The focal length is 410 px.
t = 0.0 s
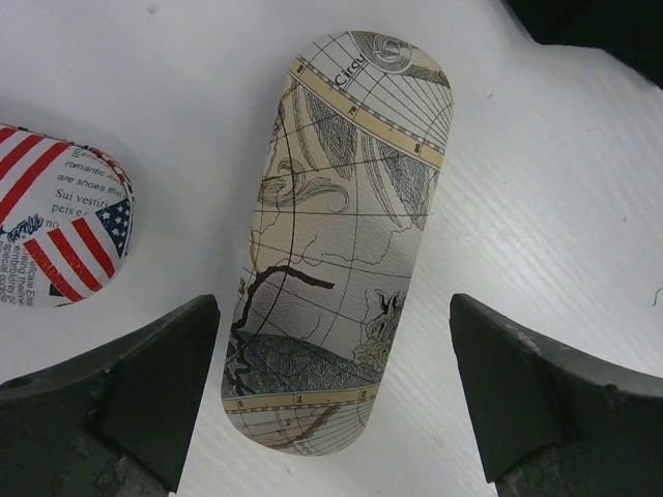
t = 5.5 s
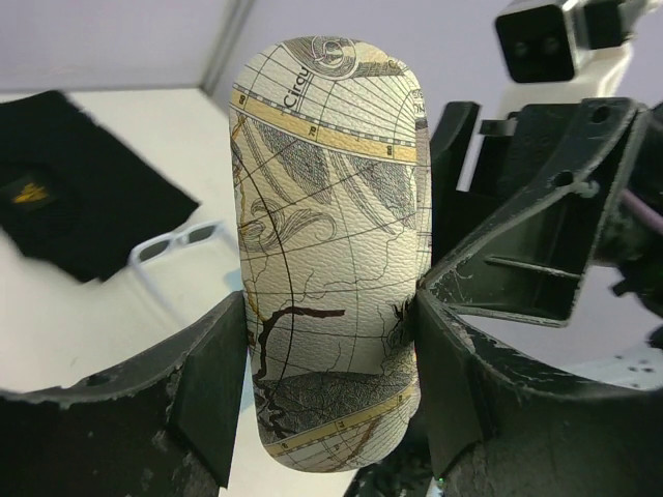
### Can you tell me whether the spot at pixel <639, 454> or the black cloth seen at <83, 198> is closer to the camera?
The spot at pixel <639, 454>

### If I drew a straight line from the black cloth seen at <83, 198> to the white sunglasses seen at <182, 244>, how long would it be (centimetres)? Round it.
13 centimetres

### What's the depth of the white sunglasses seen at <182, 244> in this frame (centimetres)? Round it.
56 centimetres

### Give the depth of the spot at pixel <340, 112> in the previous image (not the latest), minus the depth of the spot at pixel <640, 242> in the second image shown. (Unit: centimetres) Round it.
-12 centimetres

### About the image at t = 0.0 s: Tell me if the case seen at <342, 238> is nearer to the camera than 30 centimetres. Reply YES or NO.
YES

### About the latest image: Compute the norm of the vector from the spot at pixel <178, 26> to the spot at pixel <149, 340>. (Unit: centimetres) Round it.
57 centimetres

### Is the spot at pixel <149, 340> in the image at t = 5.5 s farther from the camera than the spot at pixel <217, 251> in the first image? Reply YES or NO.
YES

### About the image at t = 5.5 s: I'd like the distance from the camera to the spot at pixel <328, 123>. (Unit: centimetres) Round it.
12 centimetres

